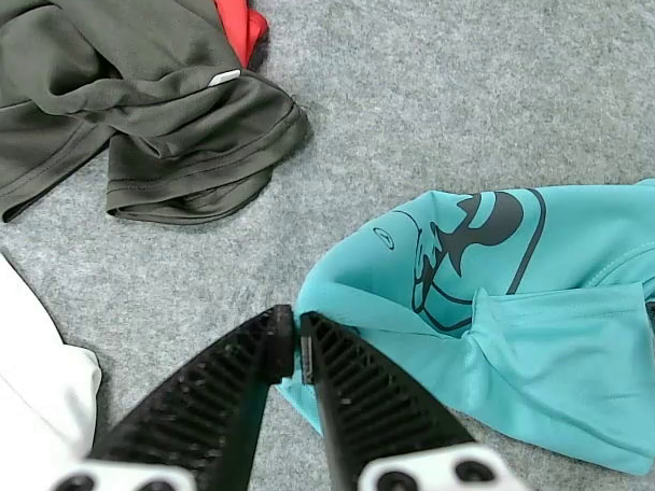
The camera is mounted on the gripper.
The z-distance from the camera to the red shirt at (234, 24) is 31.4 cm.
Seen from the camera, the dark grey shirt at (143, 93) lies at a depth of 26.3 cm.
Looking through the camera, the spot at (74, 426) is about 30.9 cm away.
